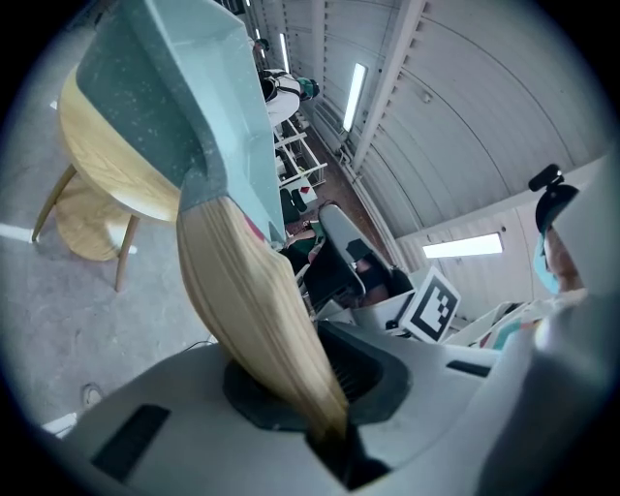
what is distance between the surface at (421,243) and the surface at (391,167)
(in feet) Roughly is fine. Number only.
5
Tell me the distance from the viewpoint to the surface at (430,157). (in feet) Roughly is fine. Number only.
5
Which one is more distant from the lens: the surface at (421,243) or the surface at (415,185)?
surface at (421,243)
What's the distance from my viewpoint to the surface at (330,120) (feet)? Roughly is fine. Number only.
9
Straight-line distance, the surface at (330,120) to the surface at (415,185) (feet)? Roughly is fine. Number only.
8
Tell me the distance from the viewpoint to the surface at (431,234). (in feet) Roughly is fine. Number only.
7
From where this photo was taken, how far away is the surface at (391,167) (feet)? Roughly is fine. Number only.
7
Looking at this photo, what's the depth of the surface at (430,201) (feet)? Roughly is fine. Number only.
6
